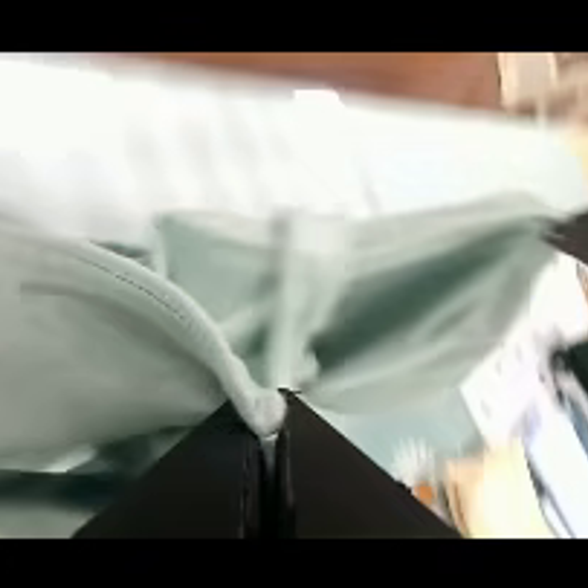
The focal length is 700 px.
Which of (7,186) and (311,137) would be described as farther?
(311,137)

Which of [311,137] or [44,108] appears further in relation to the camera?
[311,137]

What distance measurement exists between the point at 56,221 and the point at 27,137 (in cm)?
7.6

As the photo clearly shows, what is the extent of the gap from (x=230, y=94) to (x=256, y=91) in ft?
0.169

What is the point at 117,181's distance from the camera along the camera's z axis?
25.48 inches

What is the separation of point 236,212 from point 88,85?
196mm

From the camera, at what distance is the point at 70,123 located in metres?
0.625

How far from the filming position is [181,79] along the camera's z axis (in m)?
0.757

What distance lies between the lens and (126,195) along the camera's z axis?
25.62 inches

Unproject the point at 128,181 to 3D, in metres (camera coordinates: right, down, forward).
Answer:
(-0.156, -0.107, 0.658)

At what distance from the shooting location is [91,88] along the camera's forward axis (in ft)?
2.146

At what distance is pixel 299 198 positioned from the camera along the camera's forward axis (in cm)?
83.6

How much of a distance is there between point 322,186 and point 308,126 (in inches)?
3.41

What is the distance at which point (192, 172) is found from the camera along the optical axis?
28.60 inches

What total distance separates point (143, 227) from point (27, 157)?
0.120m

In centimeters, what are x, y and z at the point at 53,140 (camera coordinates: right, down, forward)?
(-21.0, -13.5, 60.6)

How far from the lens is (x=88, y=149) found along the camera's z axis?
63.3 centimetres

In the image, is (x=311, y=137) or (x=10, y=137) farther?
(x=311, y=137)

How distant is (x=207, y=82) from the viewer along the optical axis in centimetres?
78.9

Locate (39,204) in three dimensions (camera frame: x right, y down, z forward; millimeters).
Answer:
(-213, -75, 579)

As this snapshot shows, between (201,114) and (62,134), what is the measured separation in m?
0.189
